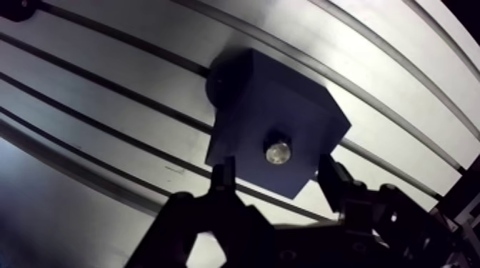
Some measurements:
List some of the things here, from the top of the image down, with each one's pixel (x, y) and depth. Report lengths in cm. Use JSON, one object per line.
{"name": "dark blue block", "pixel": [255, 95], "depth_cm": 16.1}
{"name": "silver metal bolt", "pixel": [278, 154], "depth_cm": 17.3}

